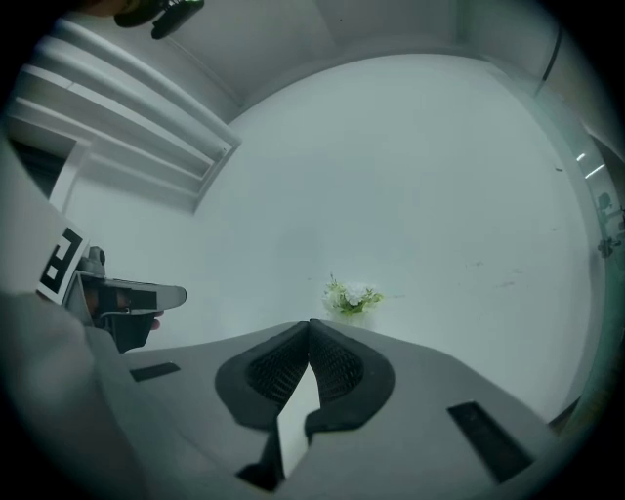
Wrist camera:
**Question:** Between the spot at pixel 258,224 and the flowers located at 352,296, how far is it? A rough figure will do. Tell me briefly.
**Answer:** Around 532 millimeters.

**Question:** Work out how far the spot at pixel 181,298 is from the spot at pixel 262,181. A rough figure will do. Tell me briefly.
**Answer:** Looks like 671 millimeters.

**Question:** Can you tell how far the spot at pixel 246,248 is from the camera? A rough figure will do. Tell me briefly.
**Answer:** Roughly 654 millimeters.

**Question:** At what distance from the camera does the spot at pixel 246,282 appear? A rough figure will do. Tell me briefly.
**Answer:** The spot at pixel 246,282 sits about 625 millimeters away.

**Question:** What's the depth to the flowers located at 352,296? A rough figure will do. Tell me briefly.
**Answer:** 284 millimeters from the camera.

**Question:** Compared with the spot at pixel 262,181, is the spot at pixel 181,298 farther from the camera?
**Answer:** No.

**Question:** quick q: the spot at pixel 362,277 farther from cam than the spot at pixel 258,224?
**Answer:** No.

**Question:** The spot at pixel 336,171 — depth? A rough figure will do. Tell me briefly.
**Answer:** Roughly 533 millimeters from the viewpoint.

